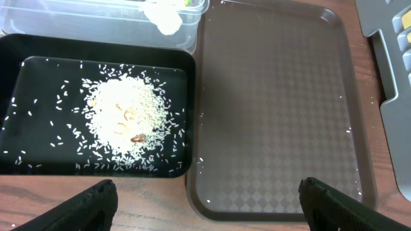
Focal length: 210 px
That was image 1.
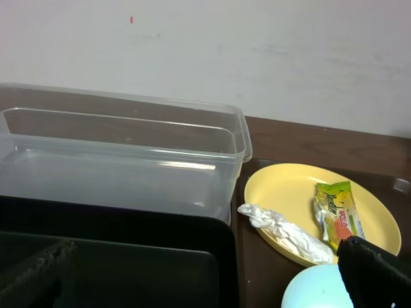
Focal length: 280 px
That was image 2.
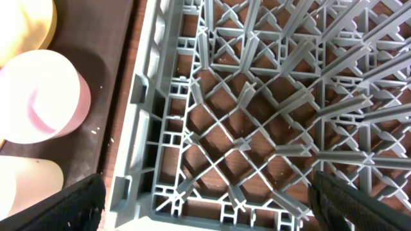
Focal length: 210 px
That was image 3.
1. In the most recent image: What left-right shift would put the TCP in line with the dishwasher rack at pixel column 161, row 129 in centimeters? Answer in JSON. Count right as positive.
{"right_cm": -5.6}
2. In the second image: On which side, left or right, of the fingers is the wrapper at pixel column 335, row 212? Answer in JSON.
{"result": "right"}
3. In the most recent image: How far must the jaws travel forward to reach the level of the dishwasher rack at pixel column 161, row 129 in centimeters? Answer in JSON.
{"result_cm": 16.7}
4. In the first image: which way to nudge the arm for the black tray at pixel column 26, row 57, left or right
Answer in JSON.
{"result": "left"}
